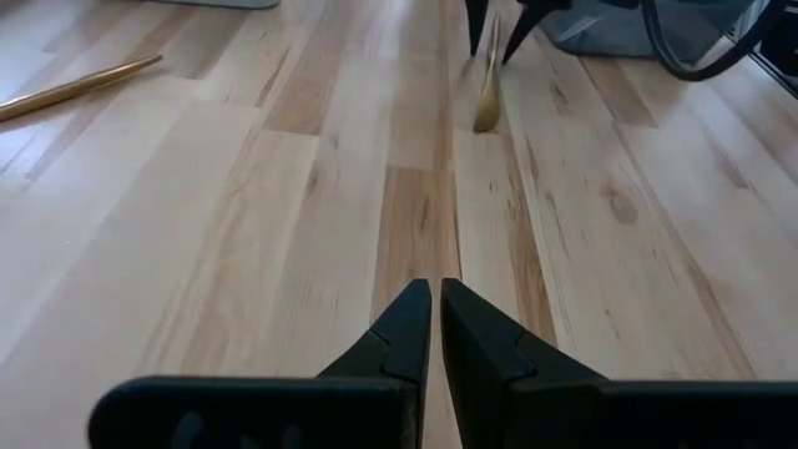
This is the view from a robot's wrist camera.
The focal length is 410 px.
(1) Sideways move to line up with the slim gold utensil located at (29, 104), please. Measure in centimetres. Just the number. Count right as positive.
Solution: -23.2
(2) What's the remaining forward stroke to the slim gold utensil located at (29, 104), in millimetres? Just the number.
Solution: 151
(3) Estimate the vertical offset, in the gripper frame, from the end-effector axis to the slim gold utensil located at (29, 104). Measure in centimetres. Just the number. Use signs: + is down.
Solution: -4.3
